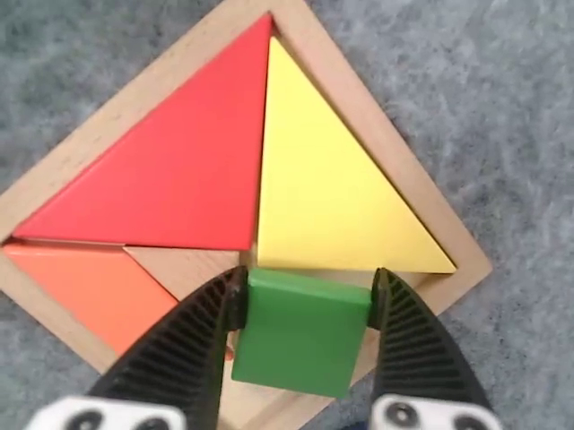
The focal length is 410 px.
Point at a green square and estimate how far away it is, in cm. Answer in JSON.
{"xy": [300, 336], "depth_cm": 11.9}
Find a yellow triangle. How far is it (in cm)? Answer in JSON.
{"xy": [323, 198], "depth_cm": 12.6}
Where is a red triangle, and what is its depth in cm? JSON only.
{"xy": [180, 171], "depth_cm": 11.8}
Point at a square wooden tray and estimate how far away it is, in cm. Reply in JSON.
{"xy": [372, 134], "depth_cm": 12.6}
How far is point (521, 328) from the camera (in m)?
0.158
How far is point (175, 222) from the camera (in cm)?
12.0
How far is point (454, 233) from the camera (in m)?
0.136
